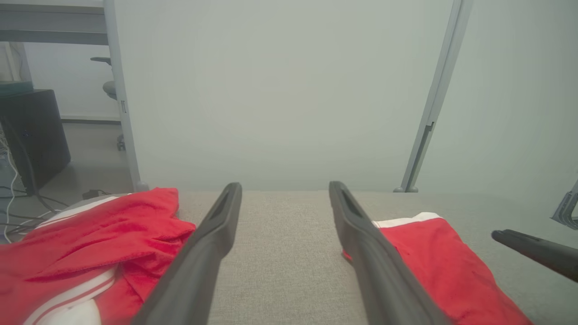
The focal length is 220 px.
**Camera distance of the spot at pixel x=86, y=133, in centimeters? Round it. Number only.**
208

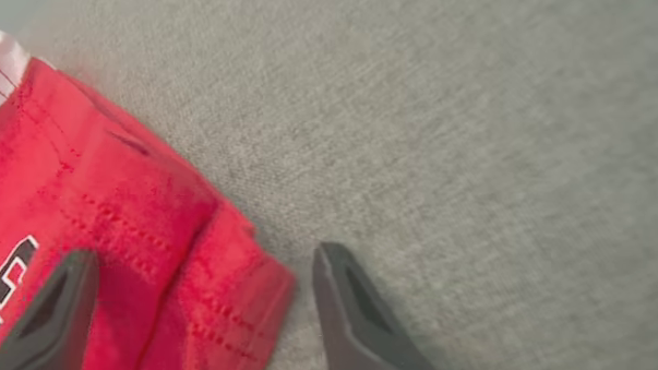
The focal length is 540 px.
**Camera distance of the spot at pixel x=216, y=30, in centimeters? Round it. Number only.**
14

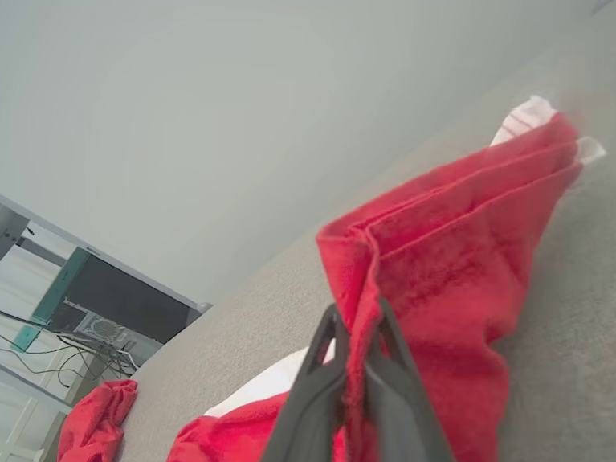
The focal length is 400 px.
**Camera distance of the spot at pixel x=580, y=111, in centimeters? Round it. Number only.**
22

